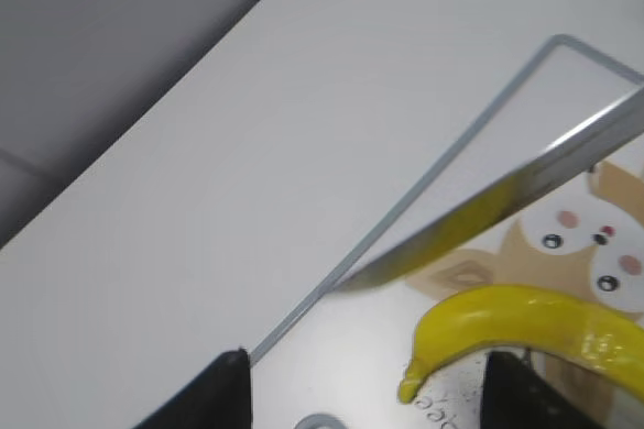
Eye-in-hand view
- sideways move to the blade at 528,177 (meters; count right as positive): +0.109
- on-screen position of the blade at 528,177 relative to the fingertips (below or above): above
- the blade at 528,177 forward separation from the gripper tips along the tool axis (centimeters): 24.5
